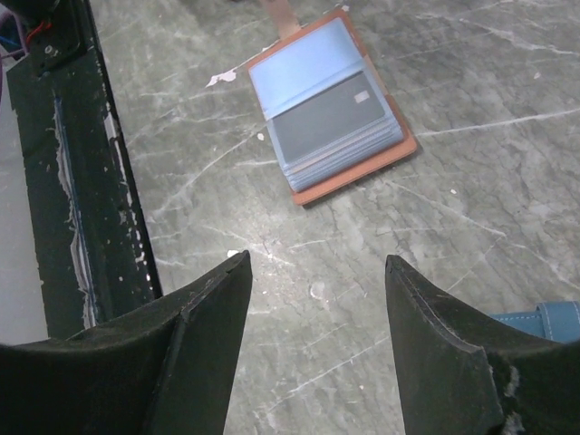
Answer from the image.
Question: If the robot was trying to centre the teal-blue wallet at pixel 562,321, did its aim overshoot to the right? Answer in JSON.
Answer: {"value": "no"}

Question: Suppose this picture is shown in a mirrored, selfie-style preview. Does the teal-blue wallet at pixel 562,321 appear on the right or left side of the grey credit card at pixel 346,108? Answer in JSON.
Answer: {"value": "left"}

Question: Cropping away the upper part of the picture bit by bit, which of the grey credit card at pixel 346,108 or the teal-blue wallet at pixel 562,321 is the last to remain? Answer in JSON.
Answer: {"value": "the teal-blue wallet"}

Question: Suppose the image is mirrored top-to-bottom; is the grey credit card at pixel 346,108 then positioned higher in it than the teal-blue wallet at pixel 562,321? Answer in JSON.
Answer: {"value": "no"}

